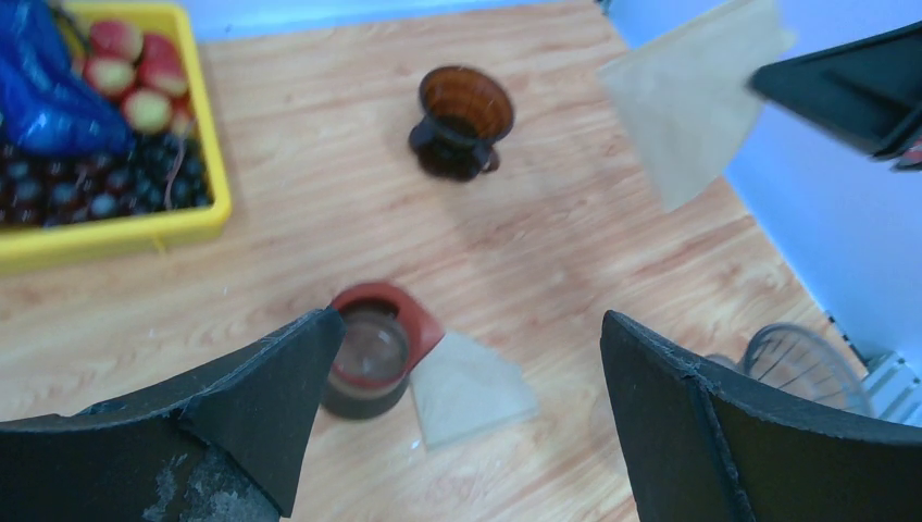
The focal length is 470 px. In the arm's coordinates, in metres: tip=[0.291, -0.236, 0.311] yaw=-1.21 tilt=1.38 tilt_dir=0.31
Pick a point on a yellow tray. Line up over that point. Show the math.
Yellow tray: at (72, 244)
Going straight down, the gripper lands at: (371, 440)
Error right in the image: about -0.241 m
Error up in the image: about 0.121 m
Image right, in the arm's axes = (cos(yaw), sin(yaw)) = (cos(-1.21), sin(-1.21)) = (0.353, -0.936)
Image up, in the arm's axes = (-sin(yaw), cos(yaw)) = (0.936, 0.353)
Move = error right * image right + error up * image up = -0.241 * (0.353, -0.936) + 0.121 * (0.936, 0.353) = (0.028, 0.268) m
Target = tip + move = (0.291, -0.236) + (0.028, 0.268) = (0.319, 0.032) m
Distance to move = sqrt(0.028^2 + 0.268^2) = 0.269 m
Lined up already (within 0.02 m)? 0.269 >= 0.02, so no
